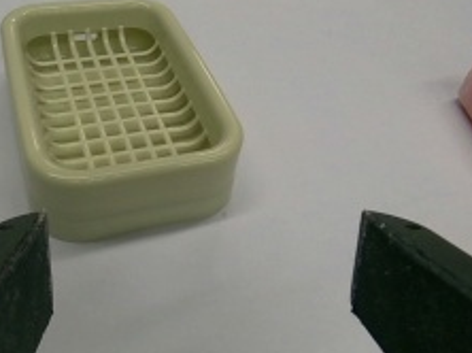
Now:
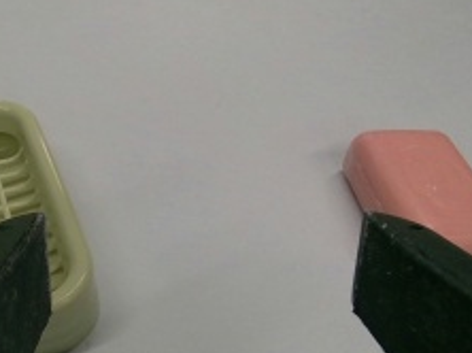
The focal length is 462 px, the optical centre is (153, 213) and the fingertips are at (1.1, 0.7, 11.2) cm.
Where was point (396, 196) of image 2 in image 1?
out of view
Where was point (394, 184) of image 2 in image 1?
out of view
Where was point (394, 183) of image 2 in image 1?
out of view
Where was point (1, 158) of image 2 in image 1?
[135, 51]
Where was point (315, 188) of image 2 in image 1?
[431, 109]
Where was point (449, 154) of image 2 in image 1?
out of view
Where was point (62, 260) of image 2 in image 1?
[209, 132]
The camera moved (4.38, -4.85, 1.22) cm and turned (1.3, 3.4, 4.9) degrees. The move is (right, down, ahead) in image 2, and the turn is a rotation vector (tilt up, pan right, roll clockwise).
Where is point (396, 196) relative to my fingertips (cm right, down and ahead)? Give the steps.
Match in image 1: out of view, so can't triangulate
Depth by eye ≈ 21.0 cm
Right of the camera ≈ 11.2 cm
Down from the camera ≈ -0.8 cm
From the fingertips = (right, down, depth) - fingertips = (11.2, -0.8, 21.0) - (1.1, 0.7, 11.2) = (10.1, -1.5, 9.8) cm
If I closed now, would that point be between the fingertips? no
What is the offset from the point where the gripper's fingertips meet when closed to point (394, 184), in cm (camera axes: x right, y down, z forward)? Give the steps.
Match in image 1: out of view, so can't triangulate
Depth by eye ≈ 21.4 cm
Right of the camera = (x - centre x) * depth / focal length = (394 - 153) * 21.4 / 462 = 11.2 cm
Down from the camera = (y - centre y) * depth / focal length = (184 - 213) * 21.4 / 462 = -1.3 cm
From the fingertips = (right, down, depth) - fingertips = (11.2, -1.3, 21.4) - (1.1, 0.7, 11.2) = (10.1, -2.0, 10.2) cm
If I closed now, would that point be between the fingertips? no
